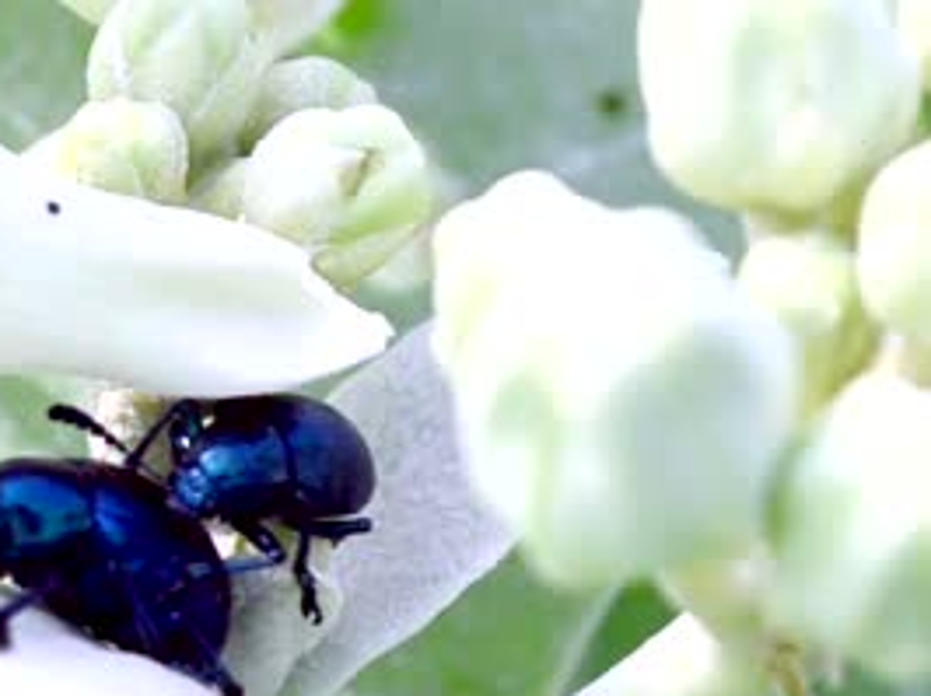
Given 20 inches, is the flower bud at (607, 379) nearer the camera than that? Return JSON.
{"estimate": true}

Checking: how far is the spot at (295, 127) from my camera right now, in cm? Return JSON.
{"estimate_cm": 23.0}

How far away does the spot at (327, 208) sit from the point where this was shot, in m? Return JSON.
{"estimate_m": 0.229}

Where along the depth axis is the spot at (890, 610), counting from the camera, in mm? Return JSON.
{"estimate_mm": 202}

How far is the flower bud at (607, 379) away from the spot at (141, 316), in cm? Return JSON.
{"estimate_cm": 3.7}

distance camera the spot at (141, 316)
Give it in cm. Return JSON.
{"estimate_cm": 23.0}

